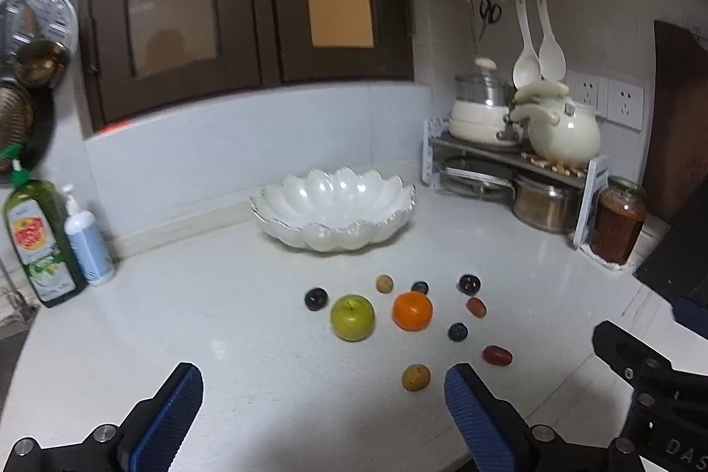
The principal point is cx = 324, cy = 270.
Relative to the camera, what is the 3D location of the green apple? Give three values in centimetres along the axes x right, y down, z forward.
(2.9, 4.0, 33.3)
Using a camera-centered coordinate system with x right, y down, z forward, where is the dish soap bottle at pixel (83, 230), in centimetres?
(-40.5, -7.6, 43.9)
